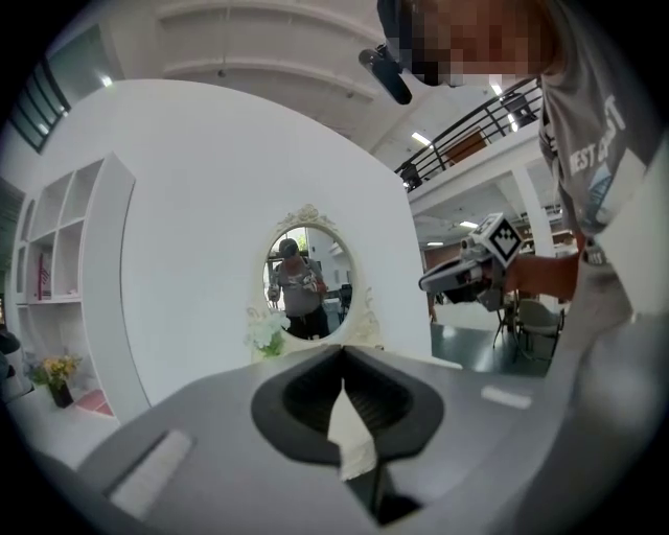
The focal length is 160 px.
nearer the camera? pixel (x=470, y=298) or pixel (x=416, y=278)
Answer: The closer one is pixel (x=470, y=298).
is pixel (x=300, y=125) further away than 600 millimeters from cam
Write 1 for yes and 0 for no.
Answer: 1
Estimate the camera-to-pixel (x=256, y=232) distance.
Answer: Pixel (x=256, y=232) sits about 680 millimeters away.
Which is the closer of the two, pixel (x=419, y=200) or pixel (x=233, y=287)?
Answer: The closer one is pixel (x=233, y=287).
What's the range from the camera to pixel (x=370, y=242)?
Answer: That's 968 millimeters.
